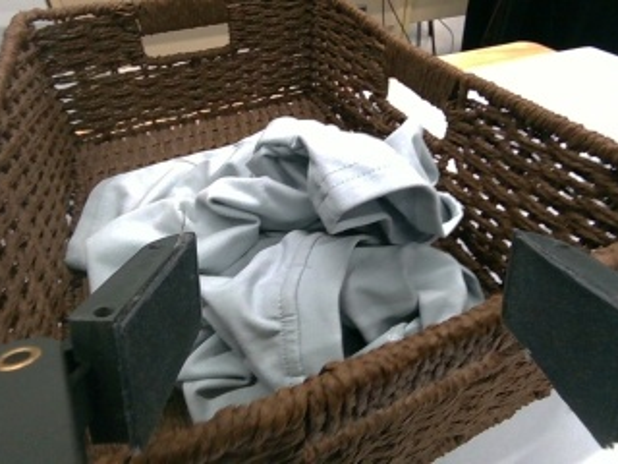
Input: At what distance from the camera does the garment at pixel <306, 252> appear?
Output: around 19.2 centimeters
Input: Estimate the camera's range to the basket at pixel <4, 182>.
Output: around 19.9 centimeters
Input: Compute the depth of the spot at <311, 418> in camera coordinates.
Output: around 10.7 centimeters
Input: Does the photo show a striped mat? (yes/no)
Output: no
